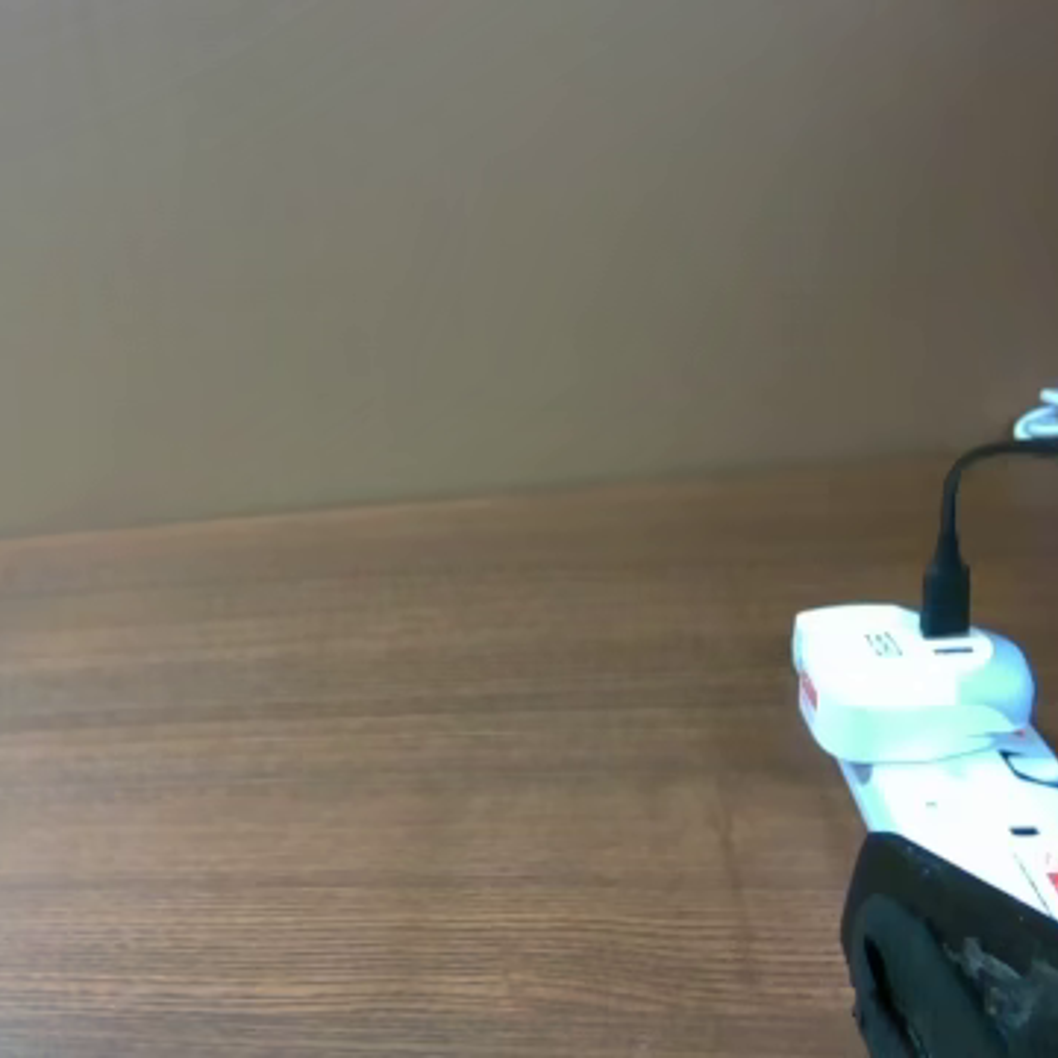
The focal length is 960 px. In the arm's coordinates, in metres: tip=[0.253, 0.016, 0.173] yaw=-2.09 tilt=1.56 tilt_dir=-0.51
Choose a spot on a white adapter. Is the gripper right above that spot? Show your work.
White adapter: pixel (909, 695)
Going straight down, the gripper lands: below the picture
Offset right in the picture ≈ 0.152 m
Offset up in the picture ≈ 0.186 m
Picture right, in the arm's axes = (cos(yaw), sin(yaw)) = (cos(-2.09), sin(-2.09)) = (-0.496, -0.868)
Picture up, in the arm's axes = (-sin(yaw), cos(yaw)) = (0.868, -0.496)
Move = offset right * picture right + offset up * picture up = 0.152 * (-0.496, -0.868) + 0.186 * (0.868, -0.496) = (0.086, -0.224) m
Target = tip + move = (0.253, 0.016) + (0.086, -0.224) = (0.339, -0.208) m
Length of the move = sqrt(0.086^2 + (-0.224)^2) = 0.240 m
Lined up (within 0.02 m)? 0.240 >= 0.02, so no
